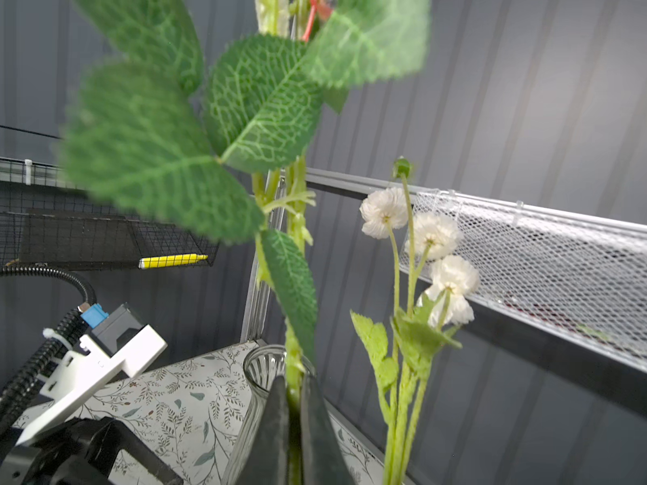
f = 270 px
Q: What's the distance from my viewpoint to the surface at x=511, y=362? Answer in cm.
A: About 43.1 cm.
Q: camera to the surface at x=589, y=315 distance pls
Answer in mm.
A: About 299 mm.
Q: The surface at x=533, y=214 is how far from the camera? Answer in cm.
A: About 38.7 cm.
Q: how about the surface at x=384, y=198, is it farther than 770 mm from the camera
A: Nope.
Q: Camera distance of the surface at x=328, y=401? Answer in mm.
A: About 643 mm.
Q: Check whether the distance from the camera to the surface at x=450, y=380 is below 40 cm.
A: Nope.
